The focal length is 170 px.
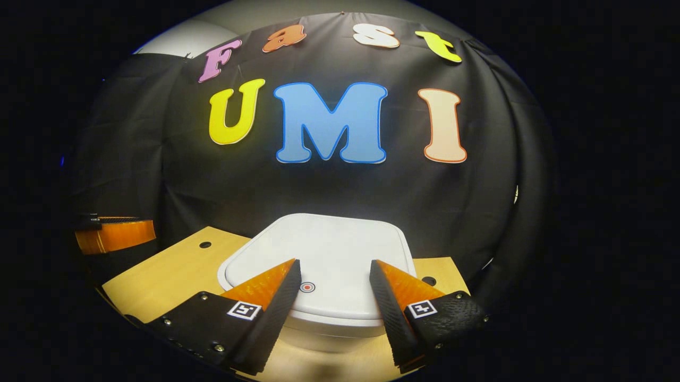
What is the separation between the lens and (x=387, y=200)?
50.2cm

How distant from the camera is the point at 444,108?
0.40m

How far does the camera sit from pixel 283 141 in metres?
0.48

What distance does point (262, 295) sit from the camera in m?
0.09

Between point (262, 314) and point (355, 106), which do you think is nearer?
point (262, 314)

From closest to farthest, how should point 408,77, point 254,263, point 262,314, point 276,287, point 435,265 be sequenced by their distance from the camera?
1. point 262,314
2. point 276,287
3. point 254,263
4. point 408,77
5. point 435,265

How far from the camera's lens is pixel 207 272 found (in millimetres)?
358

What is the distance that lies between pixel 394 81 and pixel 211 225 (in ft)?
3.16

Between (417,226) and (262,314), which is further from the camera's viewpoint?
(417,226)

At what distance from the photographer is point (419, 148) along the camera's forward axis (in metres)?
0.45

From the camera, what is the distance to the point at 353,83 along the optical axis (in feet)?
1.35

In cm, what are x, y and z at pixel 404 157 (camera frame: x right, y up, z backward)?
(19.4, 12.3, -46.1)

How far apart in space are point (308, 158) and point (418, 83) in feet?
1.50

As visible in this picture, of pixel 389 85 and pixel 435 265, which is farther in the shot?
pixel 435 265

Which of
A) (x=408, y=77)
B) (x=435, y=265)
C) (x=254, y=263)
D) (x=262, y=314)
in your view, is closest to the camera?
(x=262, y=314)

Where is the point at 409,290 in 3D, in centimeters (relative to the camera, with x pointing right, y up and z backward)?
(5.0, -7.4, -9.2)

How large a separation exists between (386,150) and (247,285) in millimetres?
474

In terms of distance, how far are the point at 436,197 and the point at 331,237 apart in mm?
420

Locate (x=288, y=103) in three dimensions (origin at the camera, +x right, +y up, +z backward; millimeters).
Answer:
(-152, 322, -446)

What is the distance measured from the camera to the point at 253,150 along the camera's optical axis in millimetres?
502

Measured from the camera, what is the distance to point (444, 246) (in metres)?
0.53

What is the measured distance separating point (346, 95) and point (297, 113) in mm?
157

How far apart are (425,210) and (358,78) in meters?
0.52
